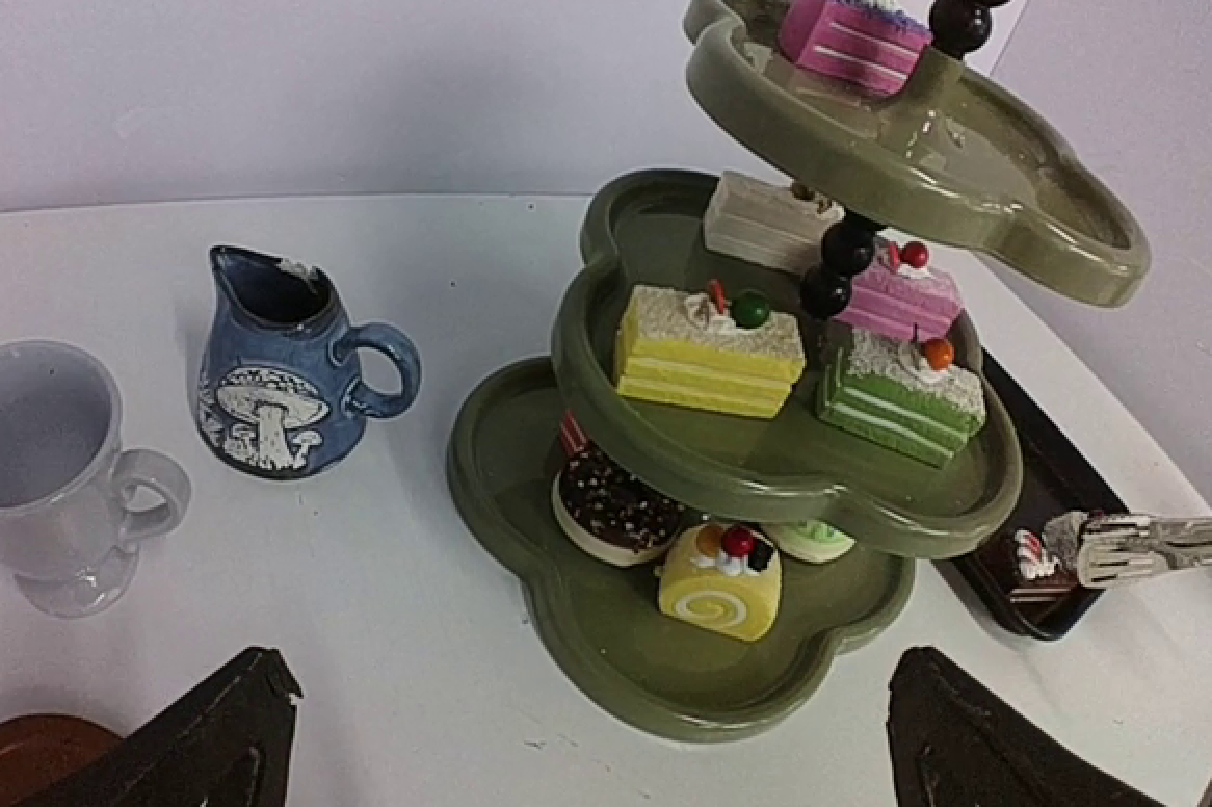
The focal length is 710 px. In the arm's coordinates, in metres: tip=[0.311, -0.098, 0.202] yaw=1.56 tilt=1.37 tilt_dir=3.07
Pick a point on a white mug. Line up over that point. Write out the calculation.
White mug: at (34, 460)
Where the gripper would land: below the image
Error right in the image ≈ -0.205 m
Error up in the image ≈ 0.111 m
Image right, in the arm's axes = (cos(yaw), sin(yaw)) = (cos(1.56), sin(1.56)) = (0.011, 1.000)
Image up, in the arm's axes = (-sin(yaw), cos(yaw)) = (-1.000, 0.011)
Move = error right × image right + error up × image up = -0.205 × (0.011, 1.000) + 0.111 × (-1.000, 0.011) = (-0.113, -0.204) m
Goal = tip + move = (0.311, -0.098) + (-0.113, -0.204) = (0.198, -0.302) m
Length of the move = √((-0.113)² + (-0.204)²) = 0.233 m
Lined up already (within 0.02 m)? 0.233 ≥ 0.02, so no
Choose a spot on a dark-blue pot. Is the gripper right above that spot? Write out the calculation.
Dark-blue pot: at (283, 367)
Where the gripper would land: below the image
Error right in the image ≈ -0.109 m
Error up in the image ≈ 0.188 m
Image right, in the arm's axes = (cos(yaw), sin(yaw)) = (cos(1.56), sin(1.56)) = (0.011, 1.000)
Image up, in the arm's axes = (-sin(yaw), cos(yaw)) = (-1.000, 0.011)
Move = error right × image right + error up × image up = -0.109 × (0.011, 1.000) + 0.188 × (-1.000, 0.011) = (-0.189, -0.107) m
Goal = tip + move = (0.311, -0.098) + (-0.189, -0.107) = (0.122, -0.205) m
Length of the move = √((-0.189)² + (-0.107)²) = 0.217 m
Lined up (within 0.02 m)? 0.217 ≥ 0.02, so no
